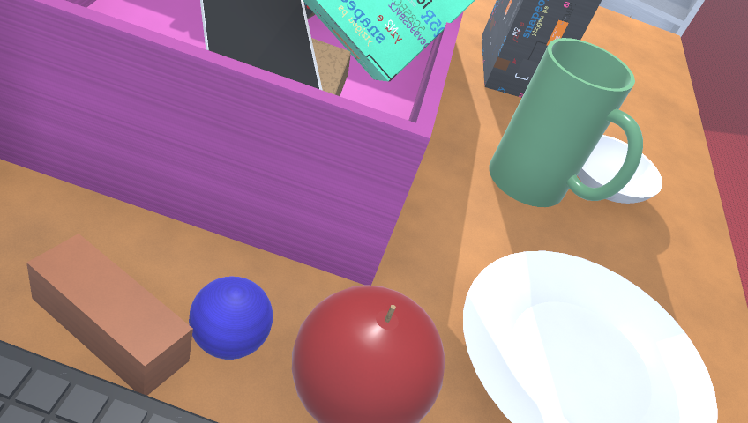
What depth does the camera see the mug at (566,126) at? In inches, please. Leave out the unit. -> 18.1
Distance of the ball at (230,317) from the lens? In inches, please. Leave out the unit. -> 12.7
Tell me the distance from the viewpoint to point (45,399). In inches, please. Leave out the unit. -> 11.5
what is distance of the block at (110,314) to the camera
In inches, please. Leave out the unit. -> 12.5
Find the depth of point (670,253). In inches, please. Leave out the unit. -> 20.3
depth from camera for point (112,134)
In inches, please. Leave out the unit. -> 14.7
Using depth, how far is the ball at (230,317) from the mug at (566,126)? In inches, please. Leave out the unit. -> 10.7
What's the depth to the plate at (580,345)? In inches, please. Leave out the unit. -> 16.3
